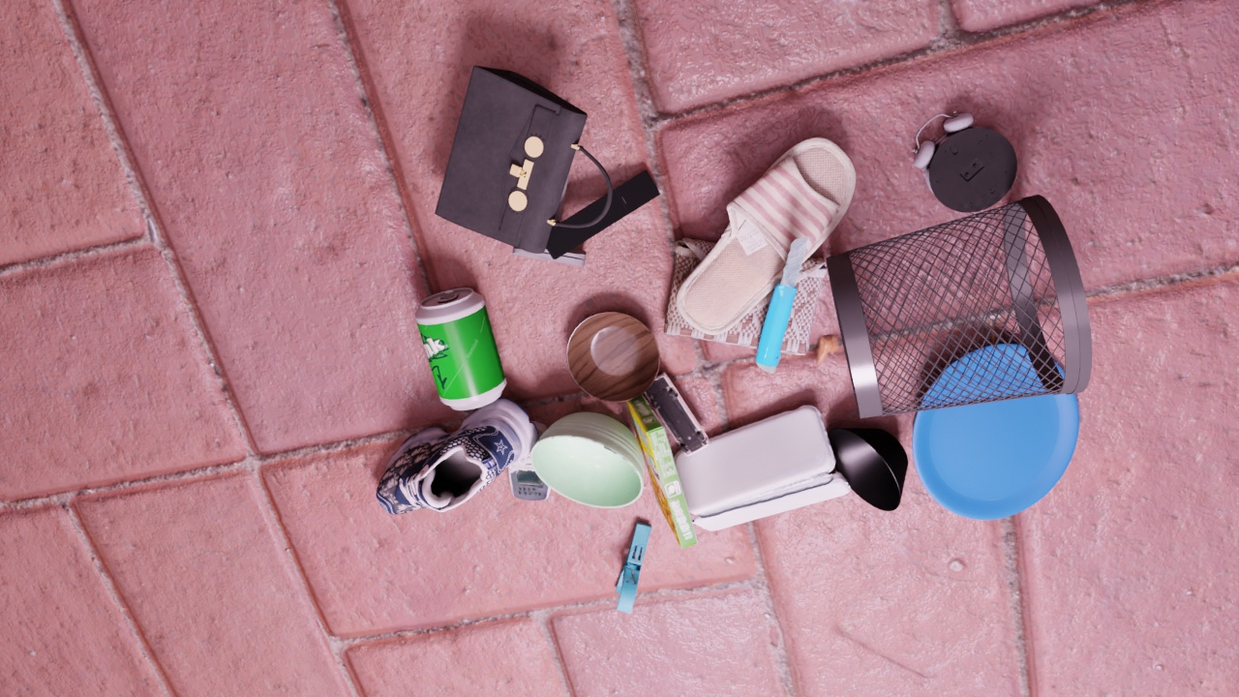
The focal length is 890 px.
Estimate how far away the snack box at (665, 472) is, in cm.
113.1
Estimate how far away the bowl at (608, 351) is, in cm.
113.0
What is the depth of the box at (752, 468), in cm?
116.7
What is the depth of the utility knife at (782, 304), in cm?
103.1
